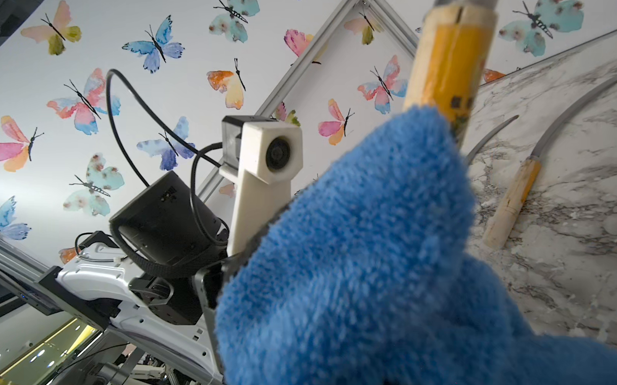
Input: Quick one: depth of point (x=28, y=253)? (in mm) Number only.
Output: 649
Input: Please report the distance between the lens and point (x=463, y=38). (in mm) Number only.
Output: 69
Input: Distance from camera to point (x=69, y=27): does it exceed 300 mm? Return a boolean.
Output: true
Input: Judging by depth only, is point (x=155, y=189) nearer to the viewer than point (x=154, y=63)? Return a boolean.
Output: true
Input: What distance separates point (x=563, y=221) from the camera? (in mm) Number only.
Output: 265
